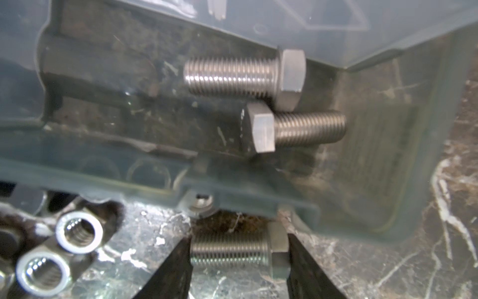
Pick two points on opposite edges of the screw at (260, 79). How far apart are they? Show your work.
Physical span ~ 5.0 cm
Endpoints: (183, 78), (304, 80)
Apparent span = sqrt((304 - 183)**2 + (80 - 78)**2) = 121 px
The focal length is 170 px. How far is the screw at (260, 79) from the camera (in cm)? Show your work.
Depth = focal length * physical span / apparent span = 170 * 5.0 / 121 = 7.0 cm
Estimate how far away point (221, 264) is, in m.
0.086
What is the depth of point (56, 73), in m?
0.077
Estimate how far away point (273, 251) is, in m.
0.080
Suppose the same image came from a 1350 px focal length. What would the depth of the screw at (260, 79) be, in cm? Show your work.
Depth = focal length * physical span / apparent span = 1350 * 5.0 / 121 = 55.8 cm
